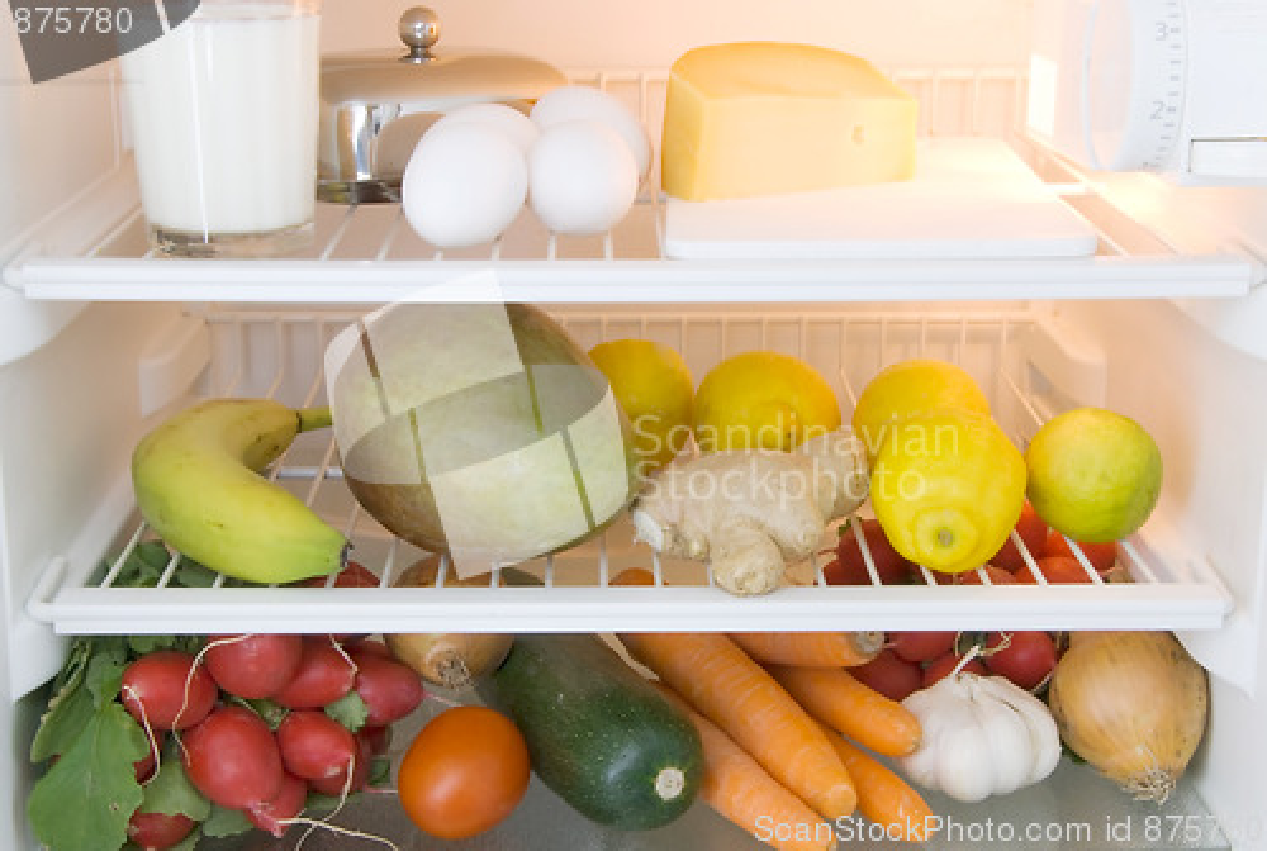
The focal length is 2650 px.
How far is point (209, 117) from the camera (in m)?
0.931
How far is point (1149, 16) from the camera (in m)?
0.924
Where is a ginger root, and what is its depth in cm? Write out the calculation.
Location: (751, 507)
Edges: (637, 538), (867, 477)
Size in pixels = sqrt((867 - 637)^2 + (538 - 477)^2) = 238 px
Physical size: about 9.1 cm
Distance = focal length * physical size / size in pixels = 2650 * 9.1 / 238 = 101.3 cm
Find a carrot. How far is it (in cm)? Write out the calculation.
Location: (751, 712)
Edges: (622, 634), (855, 804)
Size in pixels = sqrt((855 - 622)^2 + (804 - 634)^2) = 288 px
Physical size: about 11.5 cm
Distance = focal length * physical size / size in pixels = 2650 * 11.5 / 288 = 105.8 cm
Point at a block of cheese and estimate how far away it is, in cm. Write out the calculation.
Location: (781, 122)
Edges: (665, 122), (916, 120)
Size in pixels = sqrt((916 - 665)^2 + (122 - 120)^2) = 251 px
Physical size: about 9.8 cm
Distance = focal length * physical size / size in pixels = 2650 * 9.8 / 251 = 103.5 cm
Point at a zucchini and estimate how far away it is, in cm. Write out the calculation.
Location: (599, 730)
Edges: (513, 649), (685, 809)
Size in pixels = sqrt((685 - 513)^2 + (809 - 649)^2) = 235 px
Physical size: about 9.1 cm
Distance = focal length * physical size / size in pixels = 2650 * 9.1 / 235 = 102.6 cm
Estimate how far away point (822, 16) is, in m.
1.200
